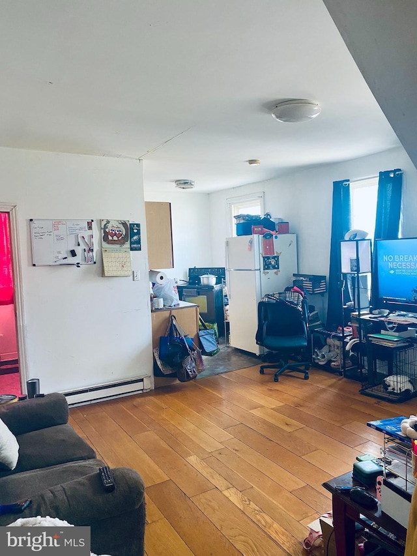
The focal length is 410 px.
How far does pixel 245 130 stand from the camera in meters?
3.41

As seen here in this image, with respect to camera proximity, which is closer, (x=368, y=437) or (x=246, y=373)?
(x=368, y=437)

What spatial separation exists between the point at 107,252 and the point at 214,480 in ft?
7.78

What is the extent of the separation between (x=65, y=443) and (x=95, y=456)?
0.63 ft

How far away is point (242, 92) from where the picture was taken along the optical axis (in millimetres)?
2568

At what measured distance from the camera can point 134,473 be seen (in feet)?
5.21

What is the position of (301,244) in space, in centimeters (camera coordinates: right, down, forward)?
(127, -46, 557)

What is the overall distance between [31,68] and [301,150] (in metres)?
2.85

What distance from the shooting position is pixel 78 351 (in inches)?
156

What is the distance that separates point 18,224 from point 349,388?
3.54 meters

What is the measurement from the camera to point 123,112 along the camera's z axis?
9.27 feet

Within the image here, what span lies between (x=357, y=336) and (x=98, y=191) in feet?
10.1

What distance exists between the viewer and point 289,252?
18.1 feet

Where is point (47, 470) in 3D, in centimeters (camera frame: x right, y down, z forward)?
(-76, 91, 192)

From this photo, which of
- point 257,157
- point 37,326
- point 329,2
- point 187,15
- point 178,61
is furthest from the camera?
point 257,157

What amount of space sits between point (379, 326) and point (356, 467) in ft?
9.19

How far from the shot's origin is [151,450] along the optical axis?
9.83 ft

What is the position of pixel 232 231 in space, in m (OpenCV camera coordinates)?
(0.42, -0.81, 7.02)

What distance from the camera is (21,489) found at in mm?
1730

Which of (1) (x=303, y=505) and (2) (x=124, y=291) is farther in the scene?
(2) (x=124, y=291)

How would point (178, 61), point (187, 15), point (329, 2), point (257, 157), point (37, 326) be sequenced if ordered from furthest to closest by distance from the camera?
point (257, 157) → point (37, 326) → point (178, 61) → point (187, 15) → point (329, 2)

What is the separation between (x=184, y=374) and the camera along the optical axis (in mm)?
4234
